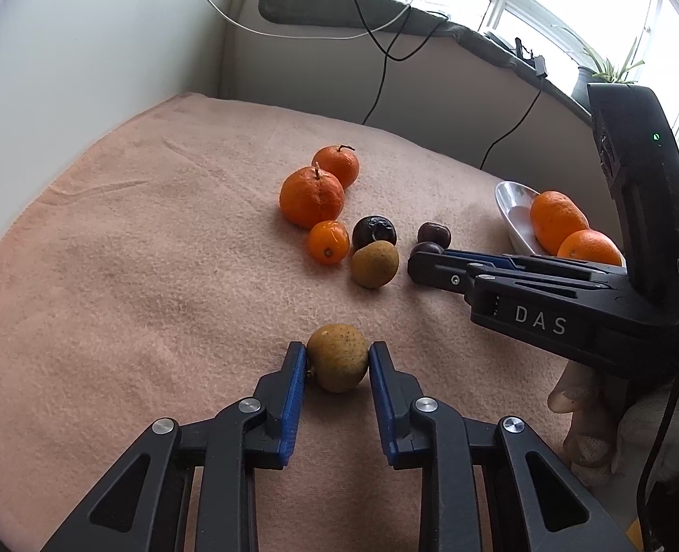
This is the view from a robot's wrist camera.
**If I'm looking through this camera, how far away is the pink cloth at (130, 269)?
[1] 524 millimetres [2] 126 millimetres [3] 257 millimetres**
[2] 126 millimetres

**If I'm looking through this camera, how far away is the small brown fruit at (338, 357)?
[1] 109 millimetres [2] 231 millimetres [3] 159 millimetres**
[1] 109 millimetres

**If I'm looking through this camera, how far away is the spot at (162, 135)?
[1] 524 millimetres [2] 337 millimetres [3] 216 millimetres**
[3] 216 millimetres

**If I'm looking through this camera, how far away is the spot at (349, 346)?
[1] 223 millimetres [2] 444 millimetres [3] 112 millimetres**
[3] 112 millimetres

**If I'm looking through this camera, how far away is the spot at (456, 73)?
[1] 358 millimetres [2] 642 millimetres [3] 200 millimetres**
[1] 358 millimetres

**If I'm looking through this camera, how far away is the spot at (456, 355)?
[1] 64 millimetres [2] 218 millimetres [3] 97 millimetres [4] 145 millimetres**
[4] 145 millimetres

